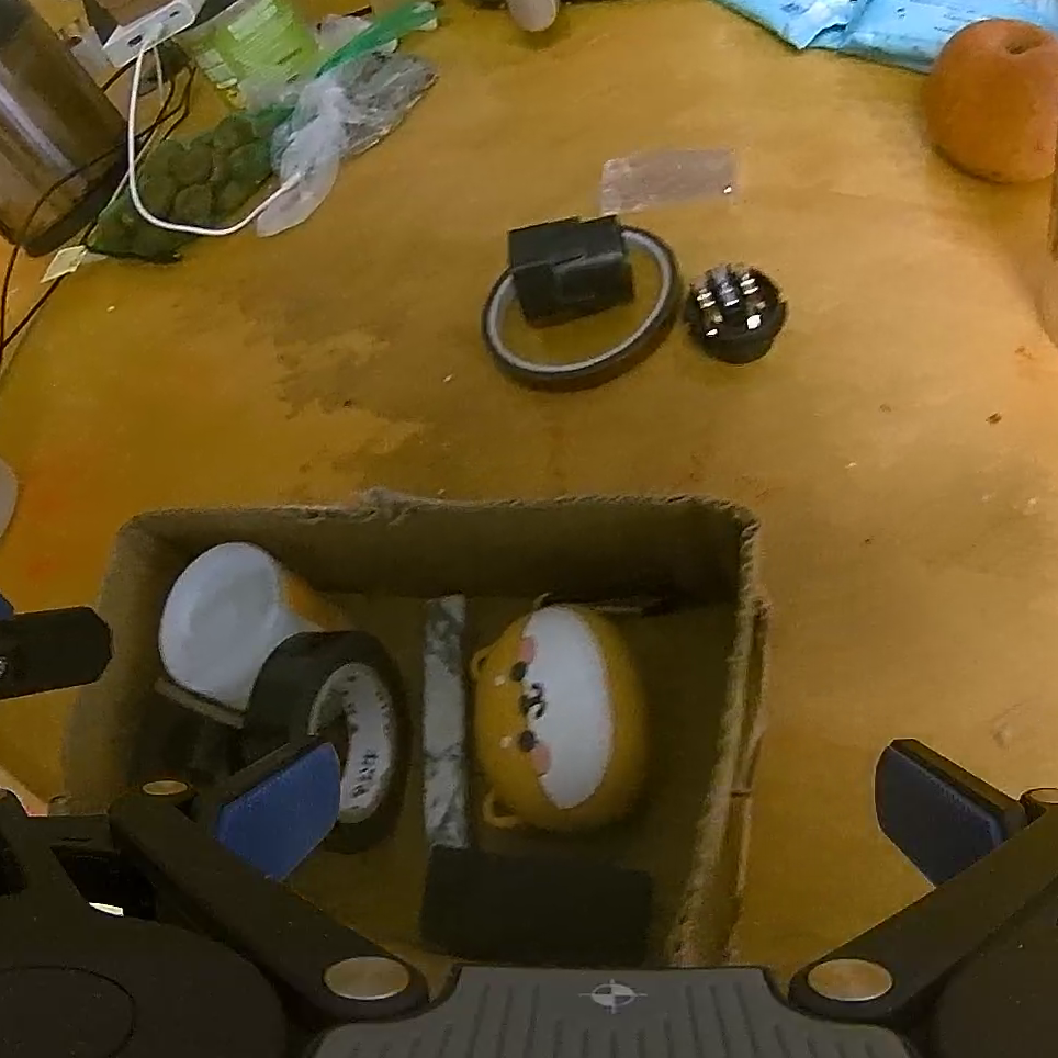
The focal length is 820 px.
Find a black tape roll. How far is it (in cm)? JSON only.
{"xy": [341, 719], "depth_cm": 26.2}
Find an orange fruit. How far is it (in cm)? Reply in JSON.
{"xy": [995, 98], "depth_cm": 28.3}
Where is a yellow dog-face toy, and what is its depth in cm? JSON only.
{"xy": [561, 719], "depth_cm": 22.9}
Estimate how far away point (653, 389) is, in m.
0.326
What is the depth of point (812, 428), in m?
0.300
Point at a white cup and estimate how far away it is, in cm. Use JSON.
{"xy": [220, 618], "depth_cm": 25.9}
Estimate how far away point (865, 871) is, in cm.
23.1
